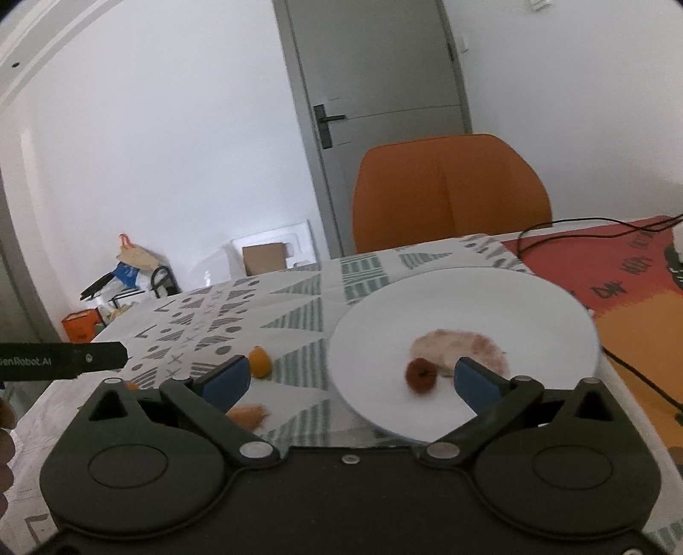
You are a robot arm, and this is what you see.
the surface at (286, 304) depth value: 39.6 centimeters.
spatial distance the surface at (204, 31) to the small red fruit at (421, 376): 197.2 centimeters.
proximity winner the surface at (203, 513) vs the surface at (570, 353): The surface at (203, 513).
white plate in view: Yes.
